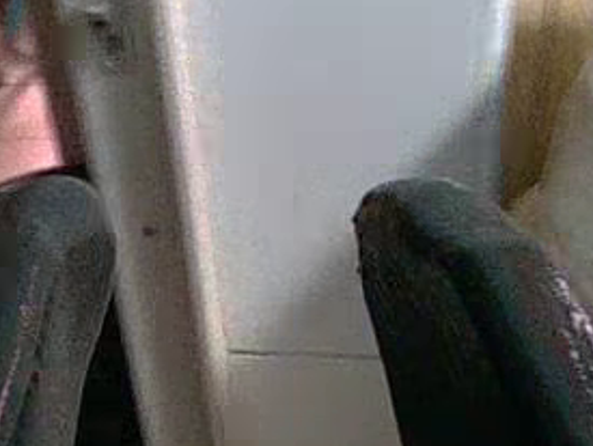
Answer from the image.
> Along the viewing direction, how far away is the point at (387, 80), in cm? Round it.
34 cm
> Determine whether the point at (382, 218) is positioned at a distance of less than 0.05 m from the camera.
no
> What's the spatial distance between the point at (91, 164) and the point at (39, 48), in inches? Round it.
2 in
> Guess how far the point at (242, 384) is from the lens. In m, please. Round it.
0.43 m
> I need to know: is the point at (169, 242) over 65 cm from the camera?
no
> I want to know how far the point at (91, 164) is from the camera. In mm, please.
347 mm
